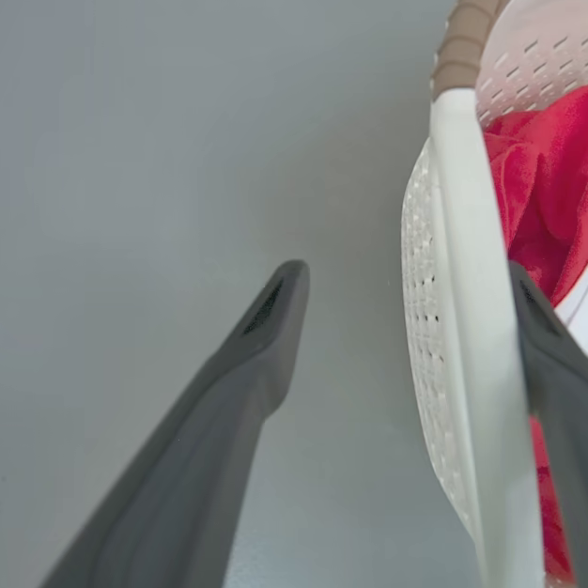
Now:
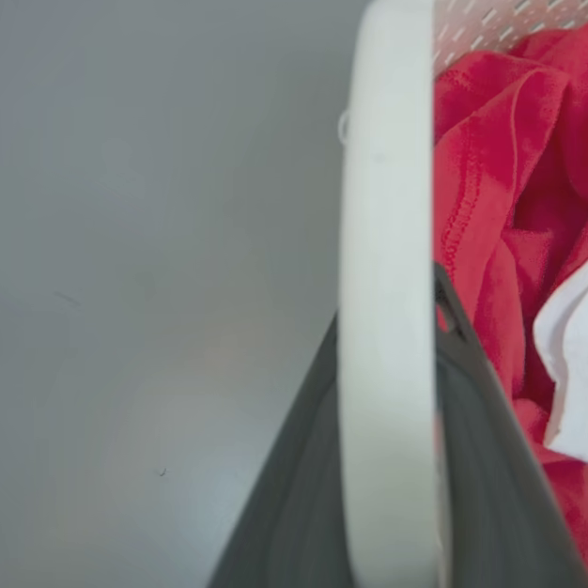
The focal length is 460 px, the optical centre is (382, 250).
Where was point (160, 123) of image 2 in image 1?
[191, 199]
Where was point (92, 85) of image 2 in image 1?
[130, 169]
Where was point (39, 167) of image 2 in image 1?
[82, 242]
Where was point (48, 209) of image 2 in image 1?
[89, 280]
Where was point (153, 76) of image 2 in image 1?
[184, 160]
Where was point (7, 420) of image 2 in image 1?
[45, 484]
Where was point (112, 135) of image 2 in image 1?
[148, 212]
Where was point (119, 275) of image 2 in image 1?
[155, 336]
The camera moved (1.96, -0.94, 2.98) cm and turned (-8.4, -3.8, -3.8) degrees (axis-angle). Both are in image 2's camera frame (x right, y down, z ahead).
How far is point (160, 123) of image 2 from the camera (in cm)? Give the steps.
Match in image 1: (191, 199)
Lens distortion: small
Without the rotation = (191, 199) rotated by (8.4, 3.8, 3.8) degrees = (227, 120)
Shift in x = 227 − 160 = 67 px
Pixels from centre = 227 − 382 = -155 px
Depth = (focal length × move right − pixels from centre × move ahead) / shift = (460 × 1.96 − (-155) × 2.98) / 67 = (901.6 − (-461.9)) / 67 = 1363.5 / 67 = 20.4 cm
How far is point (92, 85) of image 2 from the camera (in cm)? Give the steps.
Match in image 1: (130, 169)
Lens distortion: small
Without the rotation = (130, 169) rotated by (8.4, 3.8, 3.8) degrees = (167, 85)
Shift in x = 167 − 92 = 75 px
Pixels from centre = 167 − 382 = -215 px
Depth = (focal length × move right − pixels from centre × move ahead) / shift = (460 × 1.96 − (-215) × 2.98) / 75 = (901.6 − (-640.7)) / 75 = 1542.3 / 75 = 20.6 cm
